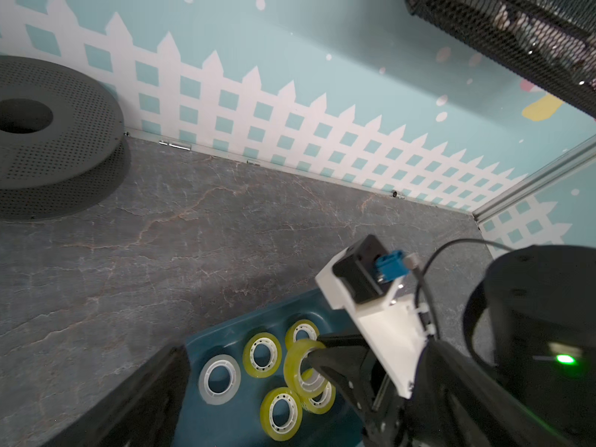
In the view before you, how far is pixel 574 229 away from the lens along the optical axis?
58.1 centimetres

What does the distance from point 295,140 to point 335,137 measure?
81 millimetres

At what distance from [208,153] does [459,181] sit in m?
0.62

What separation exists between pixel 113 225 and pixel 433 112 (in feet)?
1.85

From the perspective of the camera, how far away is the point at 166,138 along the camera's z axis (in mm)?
469

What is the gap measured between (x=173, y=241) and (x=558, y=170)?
0.87m

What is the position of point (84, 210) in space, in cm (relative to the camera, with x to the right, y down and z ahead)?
(-28.5, -1.7, 33.9)

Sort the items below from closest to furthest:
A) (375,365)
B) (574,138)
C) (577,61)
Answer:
(375,365) → (577,61) → (574,138)

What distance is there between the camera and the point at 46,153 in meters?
0.29

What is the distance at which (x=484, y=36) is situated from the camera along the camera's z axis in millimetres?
208

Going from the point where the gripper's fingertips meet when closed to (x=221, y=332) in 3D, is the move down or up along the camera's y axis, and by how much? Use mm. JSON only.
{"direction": "down", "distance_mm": 83}

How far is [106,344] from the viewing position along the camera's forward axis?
28.5 centimetres

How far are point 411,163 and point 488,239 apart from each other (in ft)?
1.34

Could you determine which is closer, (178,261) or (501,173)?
(178,261)

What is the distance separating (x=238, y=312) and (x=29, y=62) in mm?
418

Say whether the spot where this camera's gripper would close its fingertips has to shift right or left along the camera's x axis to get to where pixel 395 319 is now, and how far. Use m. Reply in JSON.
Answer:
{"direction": "right", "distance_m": 0.062}

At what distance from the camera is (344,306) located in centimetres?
17.3

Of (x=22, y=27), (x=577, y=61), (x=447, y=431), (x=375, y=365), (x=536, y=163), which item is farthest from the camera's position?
(x=536, y=163)

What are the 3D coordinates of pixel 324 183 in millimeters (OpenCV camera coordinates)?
(59, -82, 545)

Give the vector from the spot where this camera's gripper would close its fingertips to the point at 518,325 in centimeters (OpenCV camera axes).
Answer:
(9.3, -0.7, 1.0)

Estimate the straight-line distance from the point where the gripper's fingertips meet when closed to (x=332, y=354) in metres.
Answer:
0.14

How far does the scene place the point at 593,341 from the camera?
0.09 m

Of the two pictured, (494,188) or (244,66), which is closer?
(244,66)

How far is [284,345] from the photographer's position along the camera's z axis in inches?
14.00

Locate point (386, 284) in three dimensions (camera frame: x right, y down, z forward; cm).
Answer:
(5.6, 3.5, 15.6)

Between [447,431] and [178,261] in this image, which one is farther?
[178,261]

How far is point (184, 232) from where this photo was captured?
1.233ft
